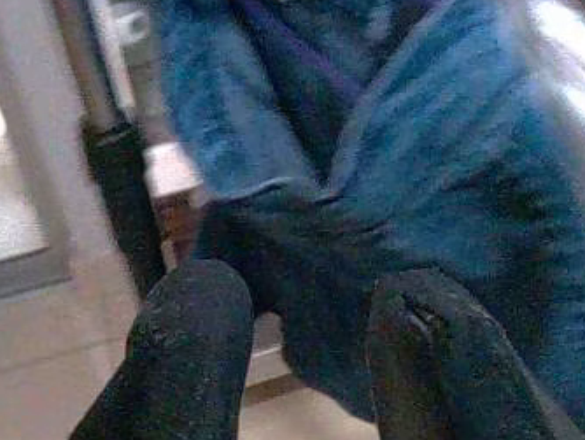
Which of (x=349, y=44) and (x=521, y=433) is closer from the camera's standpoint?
(x=521, y=433)

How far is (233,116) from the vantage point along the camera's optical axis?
331 millimetres

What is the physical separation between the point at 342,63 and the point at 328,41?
0.015m

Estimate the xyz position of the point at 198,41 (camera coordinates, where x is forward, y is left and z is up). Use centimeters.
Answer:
(34.6, 4.6, 8.6)

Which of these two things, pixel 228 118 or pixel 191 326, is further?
pixel 228 118

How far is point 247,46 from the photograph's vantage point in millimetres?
350

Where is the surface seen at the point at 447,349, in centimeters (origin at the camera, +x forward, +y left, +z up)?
(7.4, -1.6, -1.4)

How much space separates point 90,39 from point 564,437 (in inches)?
11.31

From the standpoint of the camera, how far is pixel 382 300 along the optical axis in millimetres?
93

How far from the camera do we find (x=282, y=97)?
0.346 metres

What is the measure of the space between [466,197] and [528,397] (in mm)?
207

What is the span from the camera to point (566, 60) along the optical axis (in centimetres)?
24.7

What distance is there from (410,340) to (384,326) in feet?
0.035

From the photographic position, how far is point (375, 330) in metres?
0.096

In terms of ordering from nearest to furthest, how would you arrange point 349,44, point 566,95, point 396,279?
point 396,279 → point 566,95 → point 349,44

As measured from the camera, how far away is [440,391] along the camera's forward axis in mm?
71

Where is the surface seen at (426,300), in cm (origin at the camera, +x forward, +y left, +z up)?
(8.4, -1.6, -1.0)

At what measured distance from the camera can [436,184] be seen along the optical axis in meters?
0.264

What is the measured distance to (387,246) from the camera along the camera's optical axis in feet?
0.966

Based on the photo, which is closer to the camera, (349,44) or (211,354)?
(211,354)

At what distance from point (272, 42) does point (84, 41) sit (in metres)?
0.089

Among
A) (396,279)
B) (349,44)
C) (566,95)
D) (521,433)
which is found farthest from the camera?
(349,44)

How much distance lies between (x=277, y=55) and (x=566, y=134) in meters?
0.146
